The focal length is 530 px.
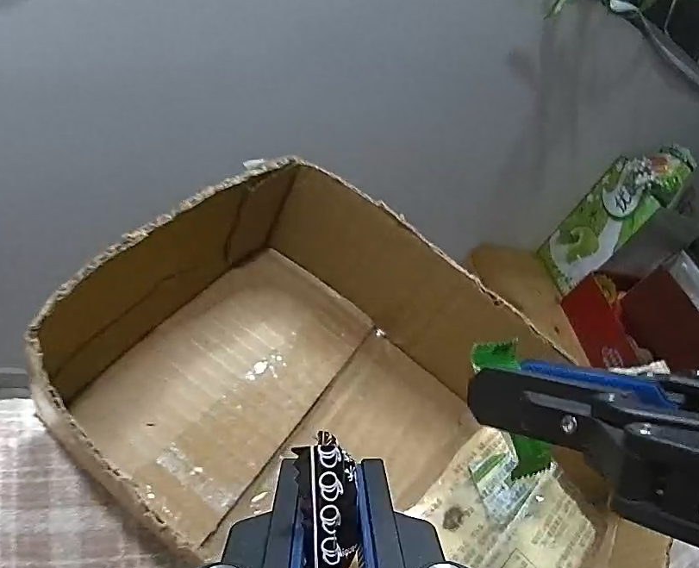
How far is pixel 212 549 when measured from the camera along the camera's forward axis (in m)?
0.176

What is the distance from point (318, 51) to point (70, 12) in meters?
0.251

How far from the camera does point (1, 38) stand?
0.382m

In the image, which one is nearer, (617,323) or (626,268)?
(617,323)

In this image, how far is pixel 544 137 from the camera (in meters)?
0.692

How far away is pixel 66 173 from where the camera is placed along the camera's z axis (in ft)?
1.730

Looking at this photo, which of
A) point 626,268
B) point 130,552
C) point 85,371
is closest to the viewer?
point 130,552

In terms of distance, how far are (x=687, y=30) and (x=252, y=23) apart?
1805 millimetres

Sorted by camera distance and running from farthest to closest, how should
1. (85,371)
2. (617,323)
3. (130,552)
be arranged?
1. (617,323)
2. (85,371)
3. (130,552)

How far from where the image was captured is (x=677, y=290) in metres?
0.667

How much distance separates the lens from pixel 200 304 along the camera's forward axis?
248 mm

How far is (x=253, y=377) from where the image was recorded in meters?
0.230

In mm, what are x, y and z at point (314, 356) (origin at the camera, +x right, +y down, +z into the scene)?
(-17, 34, 251)

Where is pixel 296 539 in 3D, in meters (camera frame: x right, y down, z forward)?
(-0.010, 0.046, 0.088)

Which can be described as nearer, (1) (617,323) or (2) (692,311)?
(2) (692,311)

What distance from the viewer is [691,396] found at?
146mm

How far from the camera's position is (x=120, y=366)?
20.8 centimetres

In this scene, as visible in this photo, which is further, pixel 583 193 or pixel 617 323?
pixel 583 193

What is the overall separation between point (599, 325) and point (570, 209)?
0.206 metres

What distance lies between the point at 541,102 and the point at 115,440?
64.5cm

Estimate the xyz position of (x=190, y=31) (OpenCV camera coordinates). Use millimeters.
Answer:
(-149, -246, 454)

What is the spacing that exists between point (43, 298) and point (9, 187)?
0.207m

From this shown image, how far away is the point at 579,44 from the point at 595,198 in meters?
0.307
